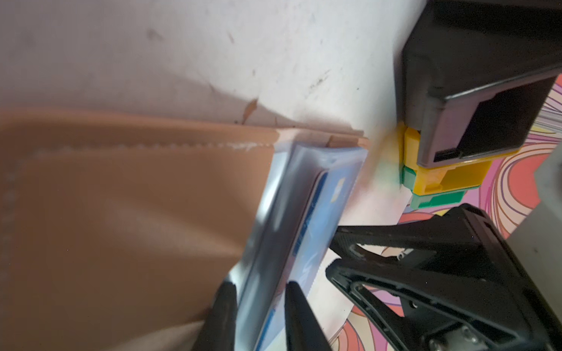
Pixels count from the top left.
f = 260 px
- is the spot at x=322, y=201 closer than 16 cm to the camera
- Yes.
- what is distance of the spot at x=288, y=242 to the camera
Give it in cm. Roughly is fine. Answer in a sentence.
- The camera is separated from the spot at x=288, y=242 by 10 cm.
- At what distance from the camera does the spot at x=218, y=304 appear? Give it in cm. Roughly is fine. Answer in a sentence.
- The spot at x=218, y=304 lies at roughly 8 cm from the camera.
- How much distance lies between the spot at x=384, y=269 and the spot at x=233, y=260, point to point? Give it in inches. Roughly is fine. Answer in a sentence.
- The spot at x=233, y=260 lies at a distance from the spot at x=384, y=269 of about 3 in.
